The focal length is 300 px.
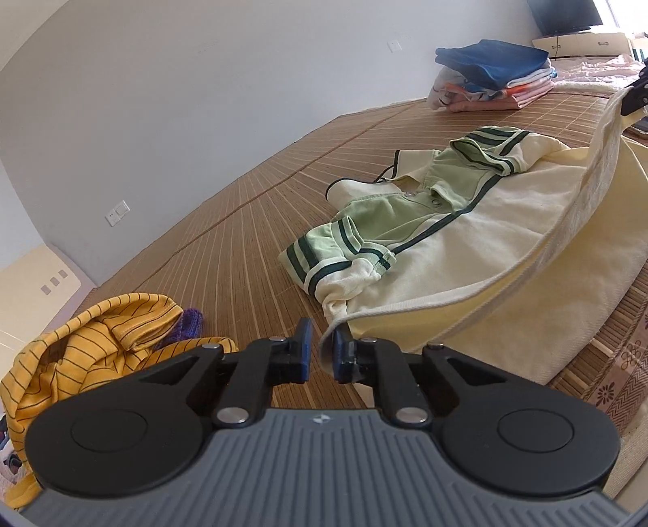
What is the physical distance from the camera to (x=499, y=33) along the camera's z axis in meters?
1.761

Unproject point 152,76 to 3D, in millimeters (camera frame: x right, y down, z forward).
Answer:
(-1018, -1057, 1352)

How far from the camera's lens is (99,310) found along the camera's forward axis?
0.237 m

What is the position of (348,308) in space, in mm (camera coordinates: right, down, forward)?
(21, 45, 253)

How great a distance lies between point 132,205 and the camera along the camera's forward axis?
1.583 meters

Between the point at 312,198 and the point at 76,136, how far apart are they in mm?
1809

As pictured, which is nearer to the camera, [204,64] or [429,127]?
[429,127]

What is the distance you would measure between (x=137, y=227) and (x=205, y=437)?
1.965 metres

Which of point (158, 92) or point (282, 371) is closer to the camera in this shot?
point (282, 371)

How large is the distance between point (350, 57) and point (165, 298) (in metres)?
1.877

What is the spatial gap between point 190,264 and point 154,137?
129.2 centimetres

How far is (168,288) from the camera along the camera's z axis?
23.90 inches

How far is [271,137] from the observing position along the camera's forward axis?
169.2 centimetres

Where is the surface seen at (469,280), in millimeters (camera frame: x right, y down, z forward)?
(114, 20, 217)

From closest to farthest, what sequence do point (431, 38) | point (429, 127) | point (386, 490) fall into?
point (386, 490)
point (429, 127)
point (431, 38)

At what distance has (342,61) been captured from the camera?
1.626 metres

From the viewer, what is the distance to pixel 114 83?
1.282m

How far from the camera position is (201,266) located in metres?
0.593

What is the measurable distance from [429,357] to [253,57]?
189.9 centimetres

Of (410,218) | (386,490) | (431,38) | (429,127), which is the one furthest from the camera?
(431,38)

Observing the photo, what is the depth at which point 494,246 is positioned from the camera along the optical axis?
22.7 centimetres

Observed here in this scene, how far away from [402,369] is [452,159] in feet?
1.144
